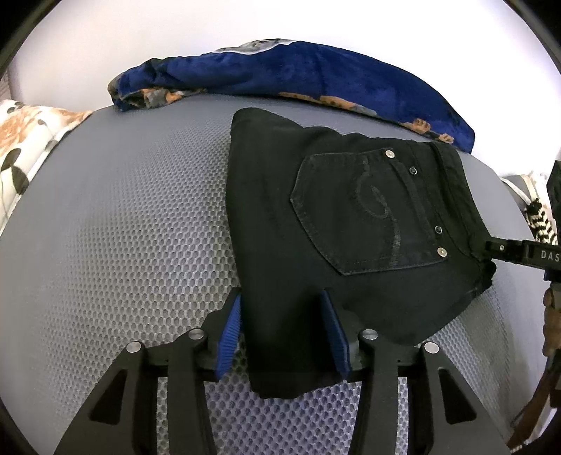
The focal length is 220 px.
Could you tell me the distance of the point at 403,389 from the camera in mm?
99

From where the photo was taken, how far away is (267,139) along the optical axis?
165 millimetres

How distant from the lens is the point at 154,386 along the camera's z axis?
5.8cm

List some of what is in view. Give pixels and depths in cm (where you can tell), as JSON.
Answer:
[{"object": "grey mesh mat", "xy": [123, 228]}, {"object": "black pants", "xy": [316, 196], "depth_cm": 15.3}, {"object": "striped cloth", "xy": [540, 224]}]

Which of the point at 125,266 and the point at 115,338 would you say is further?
the point at 125,266

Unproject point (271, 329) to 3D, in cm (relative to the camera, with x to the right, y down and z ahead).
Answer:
(-0.5, 4.8, 10.5)

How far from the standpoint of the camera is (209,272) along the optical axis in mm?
140

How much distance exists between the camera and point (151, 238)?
0.15 metres

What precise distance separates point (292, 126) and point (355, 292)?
15.3 cm

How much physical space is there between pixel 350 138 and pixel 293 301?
0.560 feet

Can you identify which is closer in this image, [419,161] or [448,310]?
[448,310]

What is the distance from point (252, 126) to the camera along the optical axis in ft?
0.55

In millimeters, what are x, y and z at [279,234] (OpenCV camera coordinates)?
(-1, -1, 132)

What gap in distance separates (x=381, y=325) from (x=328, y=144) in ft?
0.52

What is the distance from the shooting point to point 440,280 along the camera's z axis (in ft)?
0.42

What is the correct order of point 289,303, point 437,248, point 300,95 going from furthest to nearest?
point 300,95 > point 437,248 > point 289,303

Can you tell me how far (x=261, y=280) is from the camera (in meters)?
0.12

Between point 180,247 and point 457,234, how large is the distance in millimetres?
240
